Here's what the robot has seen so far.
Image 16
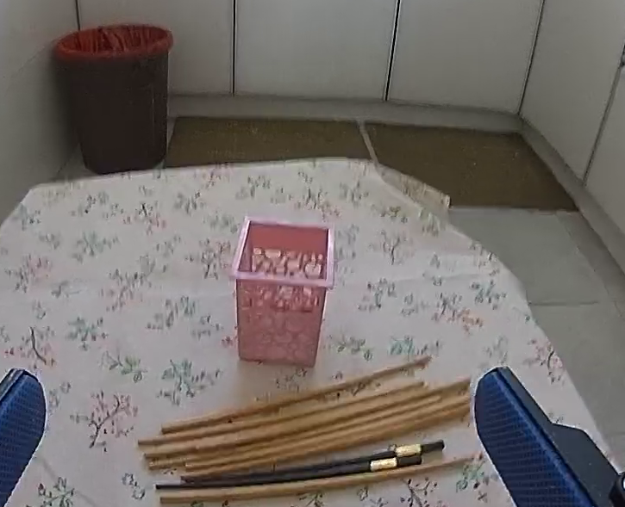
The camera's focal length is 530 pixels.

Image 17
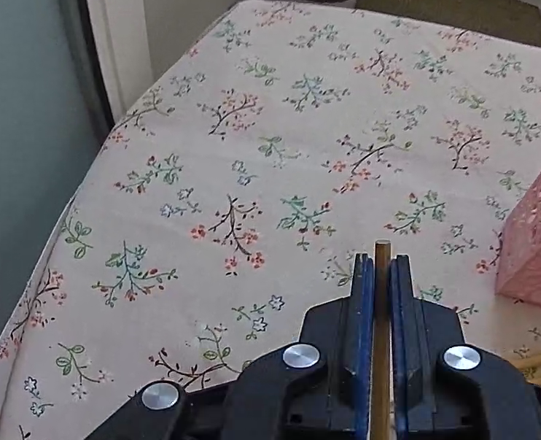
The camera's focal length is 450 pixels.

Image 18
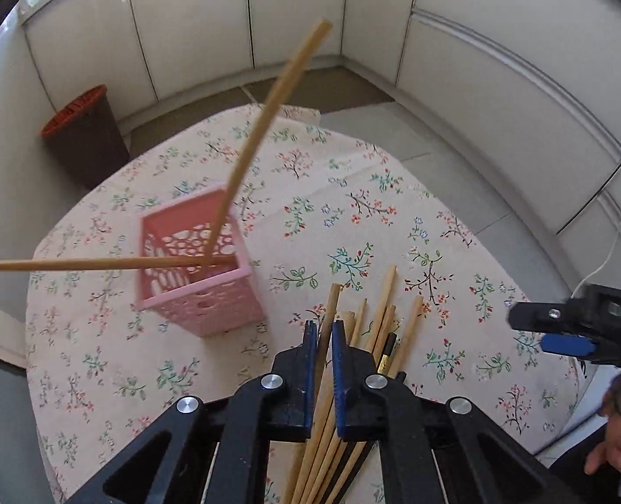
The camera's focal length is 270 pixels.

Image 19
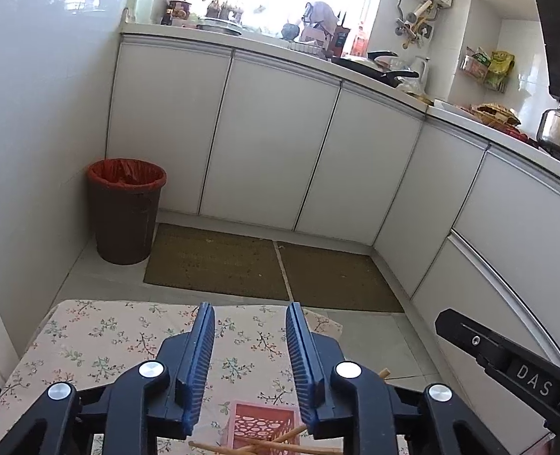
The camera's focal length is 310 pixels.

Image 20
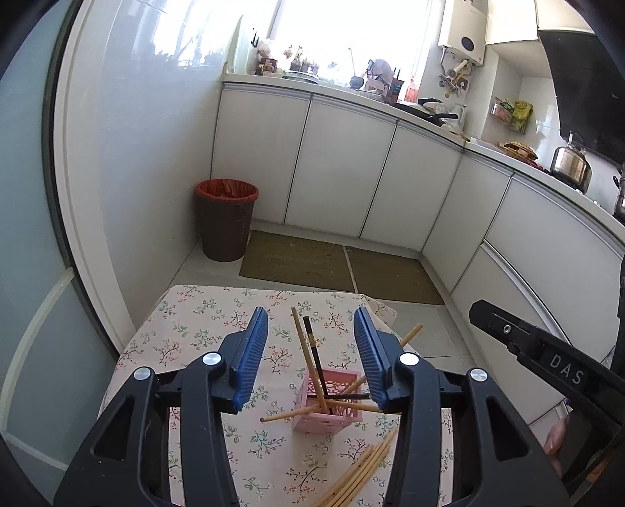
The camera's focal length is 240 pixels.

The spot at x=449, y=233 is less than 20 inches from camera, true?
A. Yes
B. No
B. No

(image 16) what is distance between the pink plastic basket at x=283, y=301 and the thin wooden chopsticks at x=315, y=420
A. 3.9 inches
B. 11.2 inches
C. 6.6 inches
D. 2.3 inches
A. 3.9 inches

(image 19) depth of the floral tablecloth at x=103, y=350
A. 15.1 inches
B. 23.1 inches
A. 15.1 inches

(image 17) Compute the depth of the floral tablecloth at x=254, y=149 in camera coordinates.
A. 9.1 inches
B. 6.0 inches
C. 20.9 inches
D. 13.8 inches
D. 13.8 inches

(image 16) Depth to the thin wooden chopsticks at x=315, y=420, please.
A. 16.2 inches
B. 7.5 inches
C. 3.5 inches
A. 16.2 inches

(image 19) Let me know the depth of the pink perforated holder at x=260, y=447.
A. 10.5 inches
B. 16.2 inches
A. 10.5 inches

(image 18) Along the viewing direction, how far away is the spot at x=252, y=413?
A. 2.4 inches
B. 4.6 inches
A. 2.4 inches

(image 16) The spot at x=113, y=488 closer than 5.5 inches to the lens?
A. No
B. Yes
A. No

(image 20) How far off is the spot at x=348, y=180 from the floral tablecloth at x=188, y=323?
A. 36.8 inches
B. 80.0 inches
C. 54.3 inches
A. 36.8 inches

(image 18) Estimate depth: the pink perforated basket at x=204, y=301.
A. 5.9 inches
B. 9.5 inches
A. 5.9 inches

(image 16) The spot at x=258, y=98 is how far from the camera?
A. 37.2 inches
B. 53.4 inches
B. 53.4 inches

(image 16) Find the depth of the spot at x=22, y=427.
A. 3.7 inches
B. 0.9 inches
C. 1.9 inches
A. 3.7 inches

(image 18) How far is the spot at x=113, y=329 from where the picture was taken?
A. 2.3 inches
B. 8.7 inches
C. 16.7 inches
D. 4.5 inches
B. 8.7 inches

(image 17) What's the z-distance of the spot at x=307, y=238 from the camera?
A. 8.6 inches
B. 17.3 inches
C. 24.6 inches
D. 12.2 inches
D. 12.2 inches

